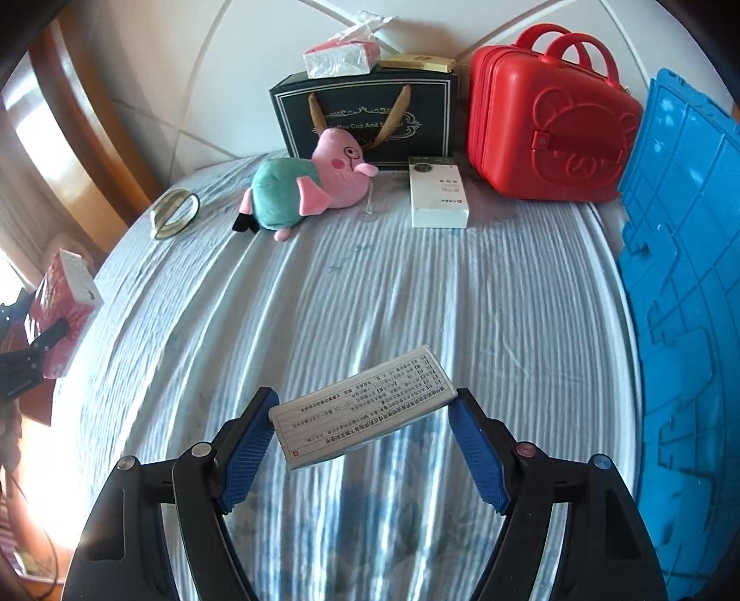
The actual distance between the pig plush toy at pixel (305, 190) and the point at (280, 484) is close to 34.7 centimeters.
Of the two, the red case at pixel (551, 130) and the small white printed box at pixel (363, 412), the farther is the red case.
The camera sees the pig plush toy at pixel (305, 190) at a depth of 34.5 centimeters.
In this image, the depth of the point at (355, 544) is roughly 19.8 centimeters.
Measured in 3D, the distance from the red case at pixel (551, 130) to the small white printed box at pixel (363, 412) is 39.0 centimeters.
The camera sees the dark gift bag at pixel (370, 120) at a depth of 36.1 centimeters.
